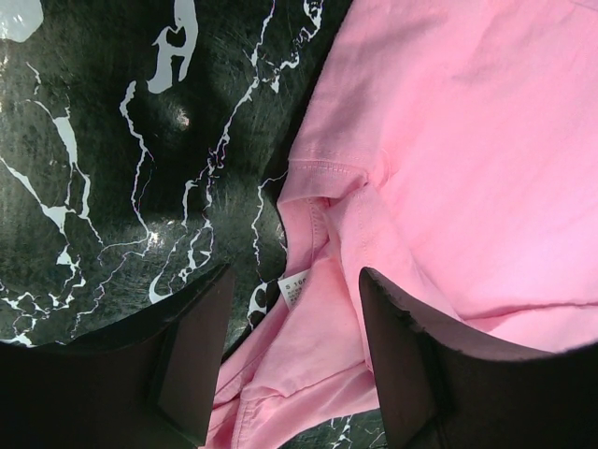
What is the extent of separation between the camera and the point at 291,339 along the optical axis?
0.215m

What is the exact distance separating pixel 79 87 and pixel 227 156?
59 millimetres

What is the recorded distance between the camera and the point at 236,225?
17.8 cm

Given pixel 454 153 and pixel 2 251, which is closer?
pixel 2 251

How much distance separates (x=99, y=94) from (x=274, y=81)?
2.61 inches

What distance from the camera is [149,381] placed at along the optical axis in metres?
0.072

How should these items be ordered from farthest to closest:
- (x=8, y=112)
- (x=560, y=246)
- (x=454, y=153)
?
(x=560, y=246)
(x=454, y=153)
(x=8, y=112)

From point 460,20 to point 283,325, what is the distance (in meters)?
0.181

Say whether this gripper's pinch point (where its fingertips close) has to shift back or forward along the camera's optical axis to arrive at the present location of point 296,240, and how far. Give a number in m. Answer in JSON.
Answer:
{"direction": "forward", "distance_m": 0.044}

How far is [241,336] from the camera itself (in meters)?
0.214

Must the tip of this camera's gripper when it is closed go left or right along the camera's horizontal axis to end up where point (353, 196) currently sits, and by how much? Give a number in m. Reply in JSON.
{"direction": "right", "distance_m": 0.026}

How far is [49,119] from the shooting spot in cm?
12.5

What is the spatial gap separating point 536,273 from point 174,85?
35.2 centimetres

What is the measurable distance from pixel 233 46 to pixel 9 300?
0.448 ft

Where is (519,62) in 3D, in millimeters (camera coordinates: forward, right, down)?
(203, 124, -93)

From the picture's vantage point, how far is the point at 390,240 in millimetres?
196

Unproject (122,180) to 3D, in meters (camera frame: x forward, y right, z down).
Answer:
(0.144, -0.071, -0.019)

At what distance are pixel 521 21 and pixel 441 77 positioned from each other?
0.180ft

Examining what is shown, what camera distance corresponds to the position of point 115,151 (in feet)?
0.454

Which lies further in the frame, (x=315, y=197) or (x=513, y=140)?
(x=513, y=140)

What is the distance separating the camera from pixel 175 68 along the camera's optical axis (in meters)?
0.134

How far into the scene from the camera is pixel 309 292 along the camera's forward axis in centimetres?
20.4

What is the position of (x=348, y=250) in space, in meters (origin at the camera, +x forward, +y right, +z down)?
(0.175, 0.023, 0.011)

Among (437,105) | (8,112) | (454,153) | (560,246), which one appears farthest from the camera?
(560,246)

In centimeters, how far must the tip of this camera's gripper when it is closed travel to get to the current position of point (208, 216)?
5.1

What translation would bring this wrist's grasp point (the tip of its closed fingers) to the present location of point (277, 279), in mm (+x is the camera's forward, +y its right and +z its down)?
(56, -11, 10)
